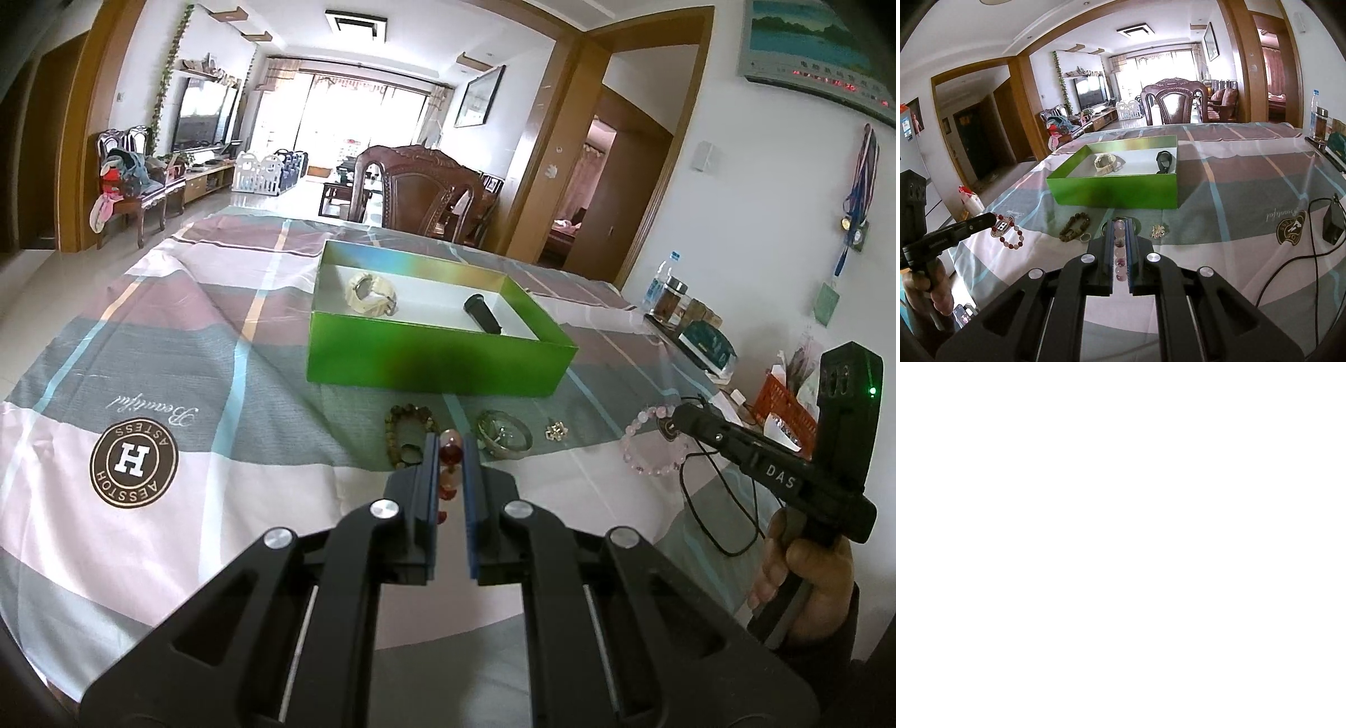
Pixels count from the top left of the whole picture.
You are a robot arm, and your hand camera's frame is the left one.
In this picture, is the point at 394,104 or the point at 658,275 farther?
the point at 394,104

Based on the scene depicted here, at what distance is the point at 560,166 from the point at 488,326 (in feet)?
7.245

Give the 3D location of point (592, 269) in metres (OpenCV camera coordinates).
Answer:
(1.459, -0.880, 3.240)

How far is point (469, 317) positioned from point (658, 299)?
800mm

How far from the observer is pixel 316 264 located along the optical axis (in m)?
0.501

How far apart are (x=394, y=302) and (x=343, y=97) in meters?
5.905

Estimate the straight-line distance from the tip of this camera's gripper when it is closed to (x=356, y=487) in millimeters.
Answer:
125

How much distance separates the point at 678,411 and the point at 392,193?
1.081 m

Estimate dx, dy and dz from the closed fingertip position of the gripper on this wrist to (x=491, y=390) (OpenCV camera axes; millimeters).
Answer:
(45, 3, 230)

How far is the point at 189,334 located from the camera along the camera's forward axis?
0.280 meters

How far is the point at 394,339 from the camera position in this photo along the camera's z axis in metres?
0.287

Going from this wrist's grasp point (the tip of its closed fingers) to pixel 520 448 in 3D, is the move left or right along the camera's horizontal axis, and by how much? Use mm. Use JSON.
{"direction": "right", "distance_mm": 66}

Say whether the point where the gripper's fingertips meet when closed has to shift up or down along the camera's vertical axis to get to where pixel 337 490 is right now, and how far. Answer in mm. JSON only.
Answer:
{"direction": "down", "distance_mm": 58}

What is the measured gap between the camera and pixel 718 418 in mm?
174

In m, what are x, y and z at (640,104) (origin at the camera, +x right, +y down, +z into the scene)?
(1.546, -2.025, 1.889)

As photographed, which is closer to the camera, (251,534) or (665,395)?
(251,534)

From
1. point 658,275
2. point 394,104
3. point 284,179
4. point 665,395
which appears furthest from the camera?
point 394,104

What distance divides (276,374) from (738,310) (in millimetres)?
1172

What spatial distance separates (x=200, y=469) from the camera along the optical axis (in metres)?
0.182

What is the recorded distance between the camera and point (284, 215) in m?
0.685

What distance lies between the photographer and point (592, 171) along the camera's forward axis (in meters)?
4.796

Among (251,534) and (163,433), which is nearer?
(251,534)

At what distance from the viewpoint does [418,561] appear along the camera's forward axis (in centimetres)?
6.1

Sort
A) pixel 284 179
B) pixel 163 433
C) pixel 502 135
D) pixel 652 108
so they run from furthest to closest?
pixel 284 179, pixel 502 135, pixel 652 108, pixel 163 433

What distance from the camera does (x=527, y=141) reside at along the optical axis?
2140mm

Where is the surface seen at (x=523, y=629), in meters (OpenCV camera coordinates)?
(0.047, 0.173, 0.162)

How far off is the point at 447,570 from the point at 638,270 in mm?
1420
